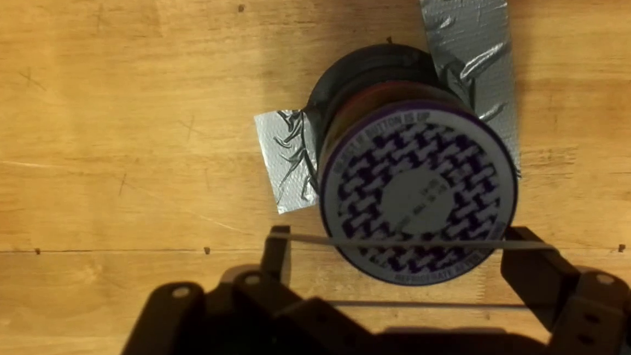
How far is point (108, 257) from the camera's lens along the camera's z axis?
30.9 centimetres

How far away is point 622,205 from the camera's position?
0.259 m

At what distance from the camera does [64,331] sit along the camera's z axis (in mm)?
334

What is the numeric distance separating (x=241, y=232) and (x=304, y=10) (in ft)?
0.511

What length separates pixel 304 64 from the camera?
250 mm

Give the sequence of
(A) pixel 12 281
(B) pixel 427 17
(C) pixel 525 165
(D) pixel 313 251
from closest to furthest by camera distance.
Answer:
(B) pixel 427 17 < (C) pixel 525 165 < (D) pixel 313 251 < (A) pixel 12 281

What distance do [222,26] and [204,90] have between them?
41 millimetres

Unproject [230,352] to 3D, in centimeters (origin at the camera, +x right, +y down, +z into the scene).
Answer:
(-2.5, 5.1, 11.5)

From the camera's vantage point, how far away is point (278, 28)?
0.804ft

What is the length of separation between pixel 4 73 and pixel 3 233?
0.124m

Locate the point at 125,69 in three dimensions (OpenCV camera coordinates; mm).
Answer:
(-122, -69, 262)

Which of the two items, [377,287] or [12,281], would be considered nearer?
[377,287]

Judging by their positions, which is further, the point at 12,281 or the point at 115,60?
the point at 12,281

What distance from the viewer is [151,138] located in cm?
27.5

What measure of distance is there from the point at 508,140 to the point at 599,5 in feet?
0.284

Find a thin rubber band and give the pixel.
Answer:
(419,243)

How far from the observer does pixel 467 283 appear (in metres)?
0.287

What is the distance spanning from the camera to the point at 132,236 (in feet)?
0.987
